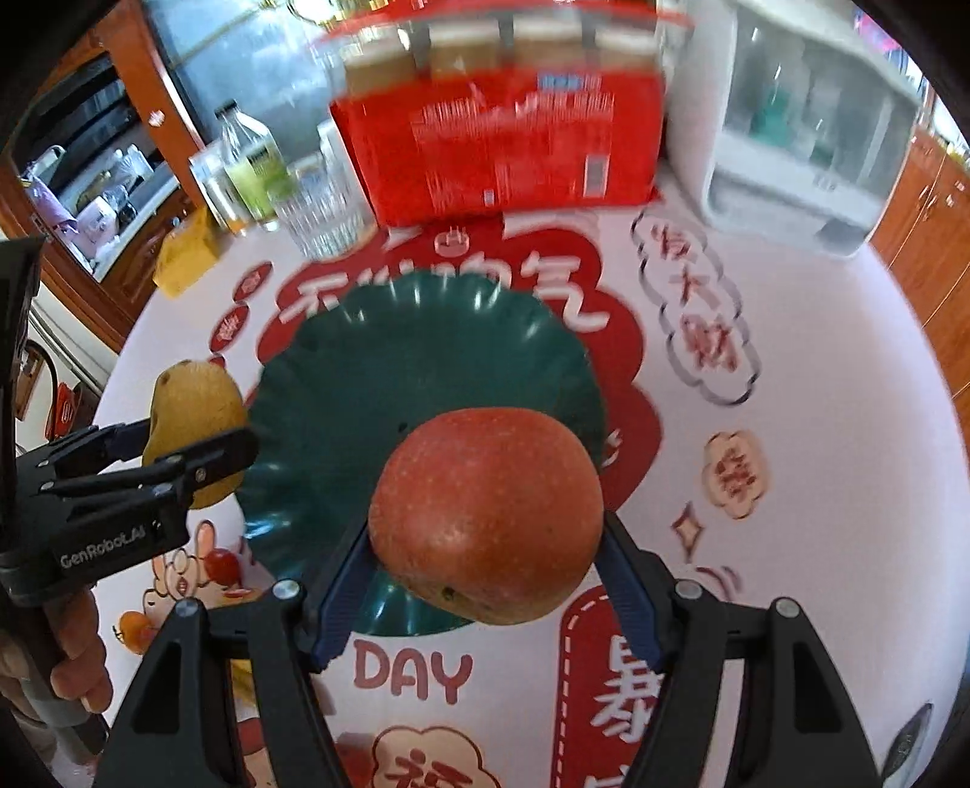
If the pear is the target, which direction of camera turn would worsen the aim, right or left?
right
In photo terms, if a rope tied to the pear is pulled leftwards, does the pear move toward the centre or away from the centre?
away from the centre
Should the photographer's focus distance for the pear be set nearer or farther compared with that for the red apple?
farther
